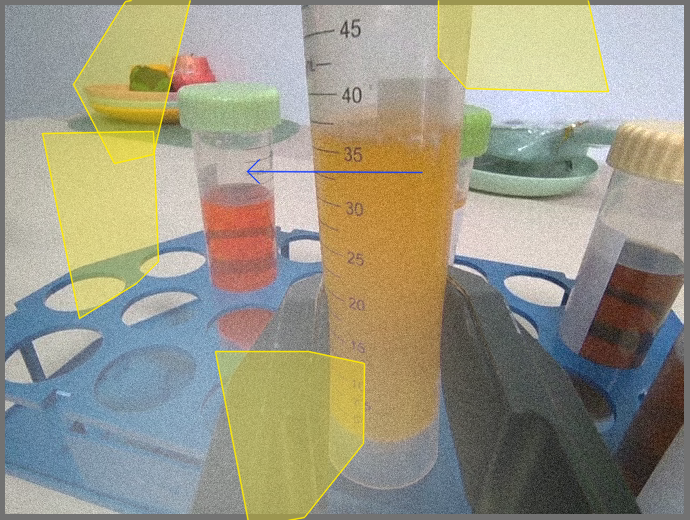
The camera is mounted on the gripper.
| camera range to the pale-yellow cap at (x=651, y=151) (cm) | 13.0 |
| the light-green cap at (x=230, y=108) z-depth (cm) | 14.9 |
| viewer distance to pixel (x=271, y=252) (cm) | 18.2 |
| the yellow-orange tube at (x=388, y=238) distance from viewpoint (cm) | 7.5 |
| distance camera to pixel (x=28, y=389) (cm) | 12.2 |
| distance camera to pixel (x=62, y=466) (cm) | 14.6 |
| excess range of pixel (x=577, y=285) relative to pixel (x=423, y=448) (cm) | 6.4 |
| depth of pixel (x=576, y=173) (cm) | 45.1 |
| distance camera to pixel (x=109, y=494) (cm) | 13.3 |
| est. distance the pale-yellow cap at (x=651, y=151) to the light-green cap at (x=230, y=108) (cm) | 13.9 |
